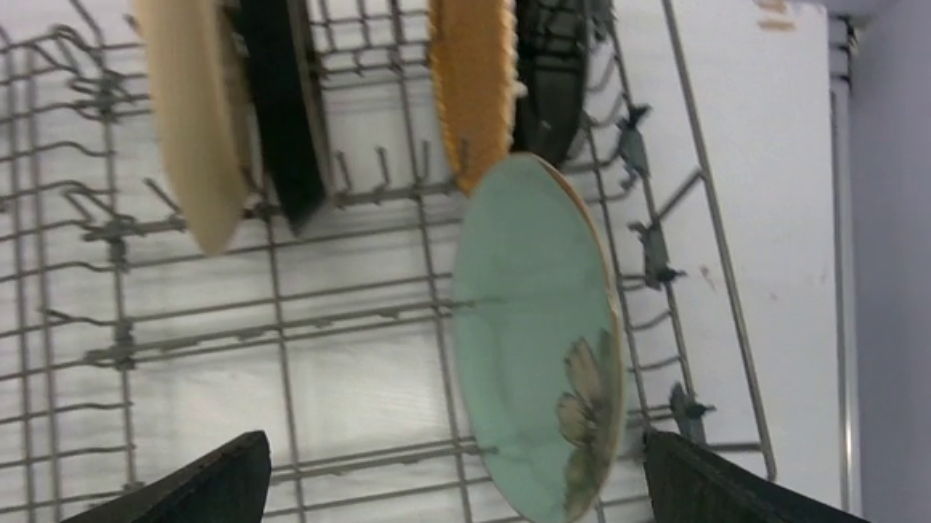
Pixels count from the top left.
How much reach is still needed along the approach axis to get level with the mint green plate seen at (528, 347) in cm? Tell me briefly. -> Something like 15.9 cm.
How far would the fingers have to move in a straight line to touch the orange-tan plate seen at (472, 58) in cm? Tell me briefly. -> Around 29.4 cm, I'd say.
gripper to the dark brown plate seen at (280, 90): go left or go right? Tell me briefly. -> Left!
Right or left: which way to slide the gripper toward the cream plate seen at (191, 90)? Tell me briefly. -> My answer: left.
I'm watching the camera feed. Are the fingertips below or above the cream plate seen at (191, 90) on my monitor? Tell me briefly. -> In the picture, the fingertips are below the cream plate seen at (191, 90).
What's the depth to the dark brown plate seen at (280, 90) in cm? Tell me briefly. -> It's about 29.1 cm away.
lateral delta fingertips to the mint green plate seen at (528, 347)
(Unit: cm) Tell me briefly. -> I'd say 4.0 cm to the right.
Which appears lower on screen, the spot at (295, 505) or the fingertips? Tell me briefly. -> The spot at (295, 505) is lower in the picture.
